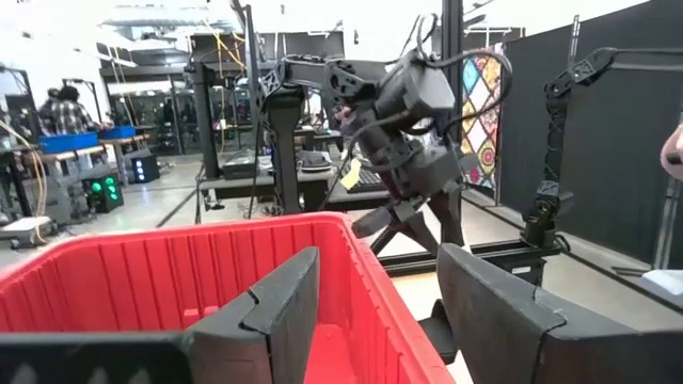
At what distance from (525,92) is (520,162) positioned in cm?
65.5

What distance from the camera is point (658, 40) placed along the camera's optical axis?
2.13 metres

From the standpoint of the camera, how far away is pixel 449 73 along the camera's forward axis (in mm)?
712

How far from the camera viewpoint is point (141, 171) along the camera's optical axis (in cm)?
508.5

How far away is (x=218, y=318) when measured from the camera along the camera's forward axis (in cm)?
6.3

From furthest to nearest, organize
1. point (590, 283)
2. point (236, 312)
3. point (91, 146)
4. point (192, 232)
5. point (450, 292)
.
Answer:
point (91, 146) → point (590, 283) → point (192, 232) → point (450, 292) → point (236, 312)

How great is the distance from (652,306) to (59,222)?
5.03 meters

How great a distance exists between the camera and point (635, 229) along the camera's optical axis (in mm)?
2376

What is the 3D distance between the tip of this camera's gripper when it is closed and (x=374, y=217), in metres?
0.29

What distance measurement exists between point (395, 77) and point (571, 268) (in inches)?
99.78

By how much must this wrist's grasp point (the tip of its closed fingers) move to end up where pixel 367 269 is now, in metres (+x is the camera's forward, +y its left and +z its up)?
(0.254, -0.014, -0.059)

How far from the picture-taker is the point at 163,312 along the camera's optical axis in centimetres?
52.4

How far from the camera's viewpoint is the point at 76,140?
3736 mm

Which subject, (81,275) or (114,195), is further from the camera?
(114,195)

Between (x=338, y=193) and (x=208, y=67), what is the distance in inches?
23.60

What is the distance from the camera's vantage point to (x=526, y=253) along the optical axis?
31.50 inches

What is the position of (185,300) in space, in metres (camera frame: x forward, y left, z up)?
(0.528, 0.245, -0.161)

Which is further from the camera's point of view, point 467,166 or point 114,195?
point 114,195

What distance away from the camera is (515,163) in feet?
11.06

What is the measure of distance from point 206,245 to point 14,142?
13.036 ft

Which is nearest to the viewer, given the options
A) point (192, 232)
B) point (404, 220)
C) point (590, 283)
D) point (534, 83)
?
point (404, 220)

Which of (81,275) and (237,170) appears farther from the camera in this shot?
(237,170)

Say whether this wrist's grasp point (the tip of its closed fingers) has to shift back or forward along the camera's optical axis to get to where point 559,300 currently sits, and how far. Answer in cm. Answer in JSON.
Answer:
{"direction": "back", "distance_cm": 4.3}

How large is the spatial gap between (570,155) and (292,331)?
328.5 cm

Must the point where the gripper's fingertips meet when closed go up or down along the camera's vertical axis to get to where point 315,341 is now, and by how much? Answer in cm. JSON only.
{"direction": "down", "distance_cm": 21.4}

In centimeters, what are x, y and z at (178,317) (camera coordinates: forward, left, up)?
(53.0, 25.6, -18.9)

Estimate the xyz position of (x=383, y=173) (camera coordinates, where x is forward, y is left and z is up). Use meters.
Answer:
(0.415, -0.047, 0.026)
